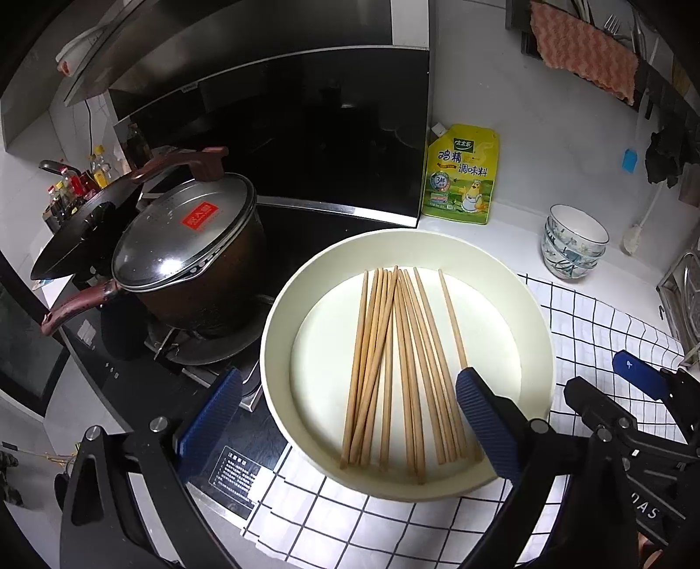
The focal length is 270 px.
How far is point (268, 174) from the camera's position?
477 mm

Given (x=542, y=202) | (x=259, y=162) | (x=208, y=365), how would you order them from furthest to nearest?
(x=259, y=162) → (x=542, y=202) → (x=208, y=365)

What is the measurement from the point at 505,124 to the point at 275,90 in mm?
375

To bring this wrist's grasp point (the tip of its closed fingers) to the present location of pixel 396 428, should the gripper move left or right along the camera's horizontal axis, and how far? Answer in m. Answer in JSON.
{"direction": "right", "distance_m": 0.045}

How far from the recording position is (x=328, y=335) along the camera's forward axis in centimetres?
29.9

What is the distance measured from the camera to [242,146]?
0.438 m

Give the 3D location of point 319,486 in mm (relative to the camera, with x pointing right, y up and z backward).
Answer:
(-30, -191, -214)

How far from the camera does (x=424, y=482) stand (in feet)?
0.632

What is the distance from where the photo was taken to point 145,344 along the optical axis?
0.326m

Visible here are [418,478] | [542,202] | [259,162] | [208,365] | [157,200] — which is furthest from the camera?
[259,162]

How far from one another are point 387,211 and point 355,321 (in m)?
0.236

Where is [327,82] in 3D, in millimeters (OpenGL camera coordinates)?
(-32, 306, -298)

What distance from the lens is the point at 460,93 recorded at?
12.23 inches

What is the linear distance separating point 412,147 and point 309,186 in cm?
20.9

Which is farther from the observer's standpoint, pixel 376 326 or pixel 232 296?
pixel 376 326

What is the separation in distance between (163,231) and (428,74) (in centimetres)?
36.0

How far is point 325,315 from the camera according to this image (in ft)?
1.031

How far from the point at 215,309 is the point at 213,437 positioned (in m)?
0.204

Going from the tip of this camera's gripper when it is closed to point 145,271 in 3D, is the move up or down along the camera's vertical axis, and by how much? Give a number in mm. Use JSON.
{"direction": "up", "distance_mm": 55}

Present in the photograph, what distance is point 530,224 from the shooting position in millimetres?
418

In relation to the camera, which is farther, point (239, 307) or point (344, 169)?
point (344, 169)

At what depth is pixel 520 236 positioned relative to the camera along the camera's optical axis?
421 mm

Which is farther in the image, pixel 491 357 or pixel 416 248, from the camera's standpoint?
pixel 416 248

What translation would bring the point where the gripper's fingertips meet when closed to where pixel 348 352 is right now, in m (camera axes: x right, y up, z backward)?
(-0.002, -0.029, -0.154)

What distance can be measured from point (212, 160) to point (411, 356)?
1.004 feet

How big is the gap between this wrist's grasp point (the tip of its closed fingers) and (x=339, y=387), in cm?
14.4

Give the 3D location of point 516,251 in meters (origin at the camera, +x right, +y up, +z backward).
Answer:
(0.292, 0.074, -0.400)
